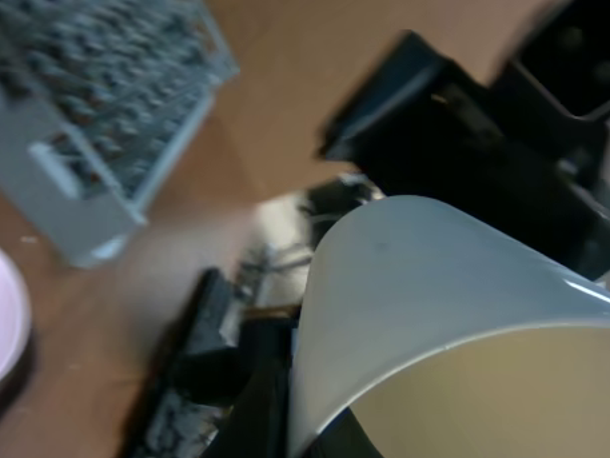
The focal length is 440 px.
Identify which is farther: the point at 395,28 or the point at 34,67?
the point at 395,28

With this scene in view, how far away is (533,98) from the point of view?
0.19m

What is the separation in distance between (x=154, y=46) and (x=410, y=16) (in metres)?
0.46

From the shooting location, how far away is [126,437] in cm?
43.1

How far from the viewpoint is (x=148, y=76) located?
0.65 m

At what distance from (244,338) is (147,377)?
4.96 inches

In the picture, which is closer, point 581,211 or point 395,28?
point 581,211

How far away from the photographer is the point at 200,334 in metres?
0.57

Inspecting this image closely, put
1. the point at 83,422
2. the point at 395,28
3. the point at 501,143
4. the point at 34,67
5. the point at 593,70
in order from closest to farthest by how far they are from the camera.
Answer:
the point at 593,70 → the point at 501,143 → the point at 83,422 → the point at 34,67 → the point at 395,28

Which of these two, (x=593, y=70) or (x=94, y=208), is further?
(x=94, y=208)

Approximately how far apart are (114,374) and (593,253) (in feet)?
1.43

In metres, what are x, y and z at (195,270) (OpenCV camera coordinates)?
(-0.166, 0.062, 0.651)

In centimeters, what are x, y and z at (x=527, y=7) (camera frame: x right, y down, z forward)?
(39.8, -39.7, 78.4)

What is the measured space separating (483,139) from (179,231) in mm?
520

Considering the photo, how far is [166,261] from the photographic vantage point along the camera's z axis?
1.934 ft

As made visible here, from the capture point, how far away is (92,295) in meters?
0.45

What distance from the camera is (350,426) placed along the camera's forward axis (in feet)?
0.21

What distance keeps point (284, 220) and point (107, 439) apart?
249.2 cm

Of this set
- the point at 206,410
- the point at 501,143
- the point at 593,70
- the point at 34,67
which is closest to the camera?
the point at 593,70

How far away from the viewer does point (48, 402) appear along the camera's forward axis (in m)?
0.36

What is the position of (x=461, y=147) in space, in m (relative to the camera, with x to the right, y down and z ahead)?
(0.072, -0.038, 0.203)

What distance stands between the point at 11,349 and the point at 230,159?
0.65m

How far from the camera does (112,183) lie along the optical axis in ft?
1.26
